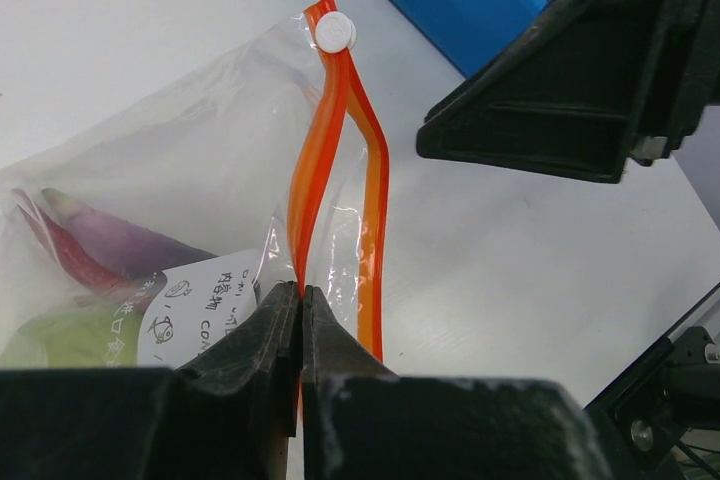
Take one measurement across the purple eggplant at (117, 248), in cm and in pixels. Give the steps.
Physical size ≈ 4.1 cm
Endpoints: (109, 269), (129, 222)
Size in pixels = √((129 − 109)² + (269 − 222)²) = 51 px
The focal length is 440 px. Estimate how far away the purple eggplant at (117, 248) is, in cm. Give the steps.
Depth = focal length × physical size ÷ size in pixels = 440 × 4.1 ÷ 51 = 35.4 cm
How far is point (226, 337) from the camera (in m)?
0.097
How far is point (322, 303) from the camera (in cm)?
12.4
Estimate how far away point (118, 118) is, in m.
0.355
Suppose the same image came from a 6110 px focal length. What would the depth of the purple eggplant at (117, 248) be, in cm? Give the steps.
Depth = focal length × physical size ÷ size in pixels = 6110 × 4.1 ÷ 51 = 491.2 cm
